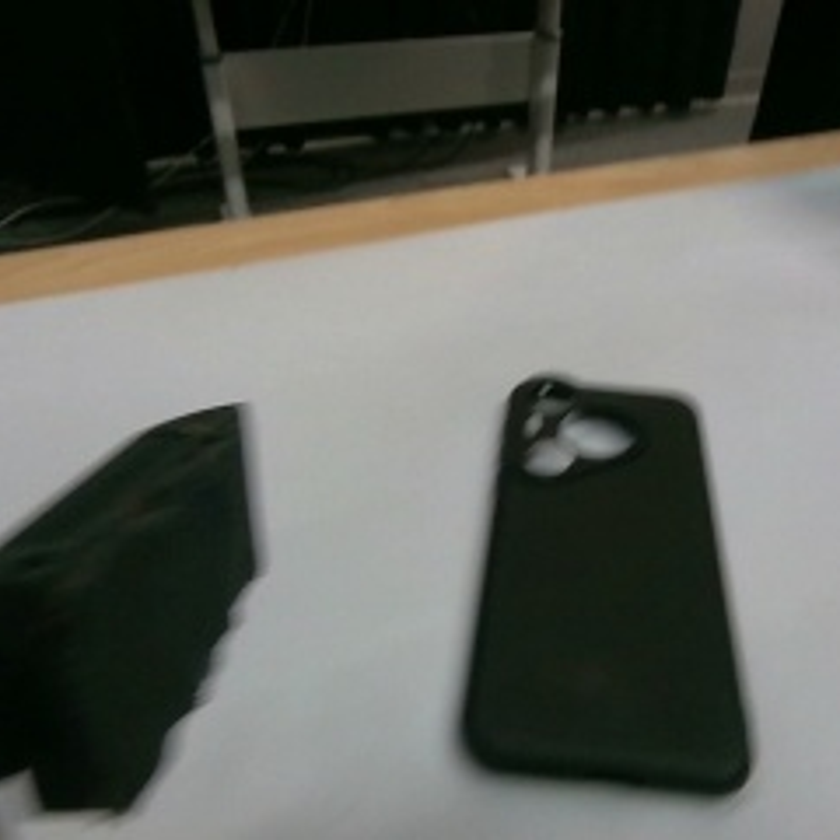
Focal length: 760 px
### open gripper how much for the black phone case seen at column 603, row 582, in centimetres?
7.4 centimetres

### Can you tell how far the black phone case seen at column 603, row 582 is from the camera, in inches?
9.3 inches

